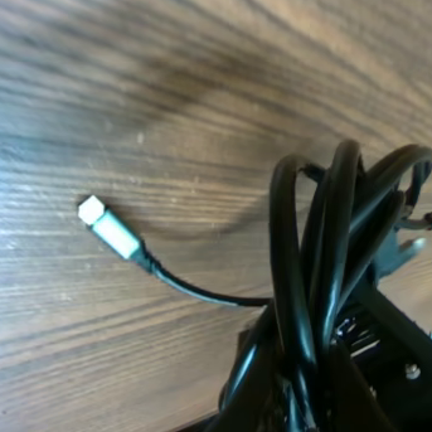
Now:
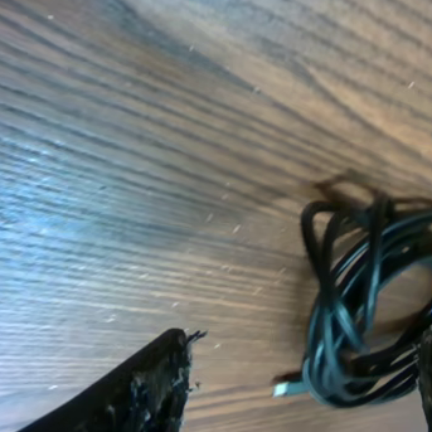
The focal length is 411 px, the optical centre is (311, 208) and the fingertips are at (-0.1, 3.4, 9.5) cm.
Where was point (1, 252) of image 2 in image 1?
out of view
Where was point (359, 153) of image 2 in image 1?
[265, 49]
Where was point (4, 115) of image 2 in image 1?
out of view
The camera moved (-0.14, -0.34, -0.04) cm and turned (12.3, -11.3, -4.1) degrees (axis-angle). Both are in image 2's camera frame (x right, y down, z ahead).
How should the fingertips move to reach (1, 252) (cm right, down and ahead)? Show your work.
In image 1: out of view, so can't triangulate
Estimated depth ≈ 12.9 cm
Right of the camera ≈ -9.9 cm
Down from the camera ≈ 1.4 cm
Offset = (right, down, depth) - fingertips = (-9.9, 1.4, 12.9) - (-0.1, 3.4, 9.5) = (-9.8, -2.0, 3.4) cm
Would the fingertips close on that exact spot? no
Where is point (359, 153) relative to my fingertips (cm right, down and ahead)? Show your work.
In image 1: (265, 49)
Lens distortion: small
Corrected for the turn = (265, 49) rotated by (-12.3, 11.3, 4.1) degrees = (355, 144)
Parallax in y = 144 - 153 = -9 px, too small to triangulate
Estimated depth ≈ 16.7 cm
Right of the camera = (x - centre x) · depth / focal length = (359 - 311) · 16.7 / 411 = 2.0 cm
Down from the camera = (y - centre y) · depth / focal length = (153 - 208) · 16.7 / 411 = -2.2 cm
Offset = (right, down, depth) - fingertips = (2.0, -2.2, 16.7) - (-0.1, 3.4, 9.5) = (2.1, -5.6, 7.2) cm
Would the fingertips close on that exact spot? no
